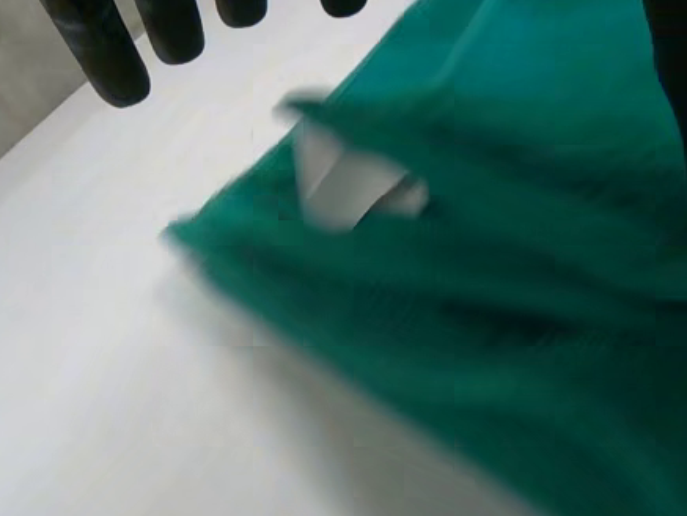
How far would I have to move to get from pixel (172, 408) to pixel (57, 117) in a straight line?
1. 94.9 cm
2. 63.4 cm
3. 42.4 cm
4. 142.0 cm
3
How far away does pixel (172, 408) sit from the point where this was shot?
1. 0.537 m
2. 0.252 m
2
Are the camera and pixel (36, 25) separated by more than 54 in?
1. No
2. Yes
1
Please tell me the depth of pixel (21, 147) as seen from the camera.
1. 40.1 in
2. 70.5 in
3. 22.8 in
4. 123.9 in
3
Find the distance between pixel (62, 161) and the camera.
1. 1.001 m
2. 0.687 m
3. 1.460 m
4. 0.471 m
4
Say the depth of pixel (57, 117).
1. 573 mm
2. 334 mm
1
